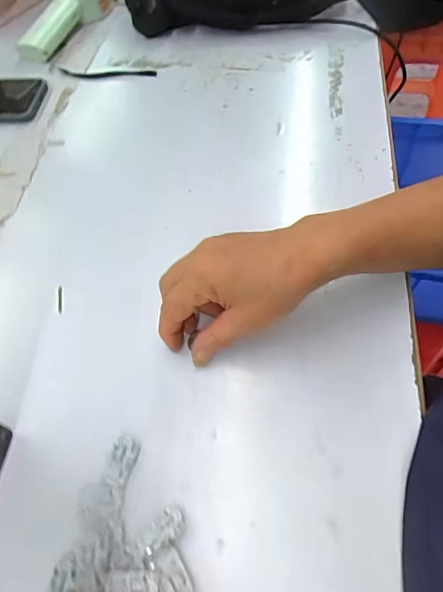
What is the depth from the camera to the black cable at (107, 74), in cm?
55.1
